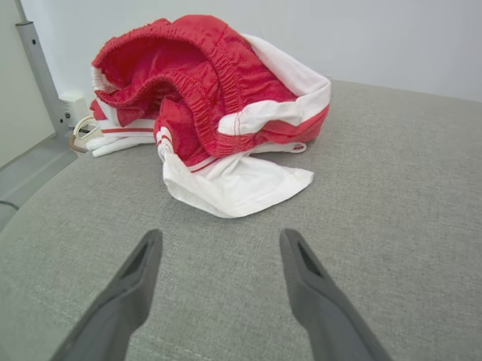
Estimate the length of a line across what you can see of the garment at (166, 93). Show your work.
Physical size ≈ 17.5 cm
Opposite edges: (94, 60), (289, 151)
Size in the image = √((289 - 94)² + (151 - 60)²) = 215 px
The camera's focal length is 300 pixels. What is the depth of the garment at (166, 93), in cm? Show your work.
Distance from the camera = focal length × physical size / size in the image = 300 × 17.5 / 215 = 24.4 cm
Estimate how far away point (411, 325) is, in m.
0.161
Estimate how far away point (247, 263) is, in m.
0.196
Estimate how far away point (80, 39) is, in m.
0.777
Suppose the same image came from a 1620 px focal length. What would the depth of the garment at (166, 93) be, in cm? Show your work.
Distance from the camera = focal length × physical size / size in the image = 1620 × 17.5 / 215 = 131.9 cm
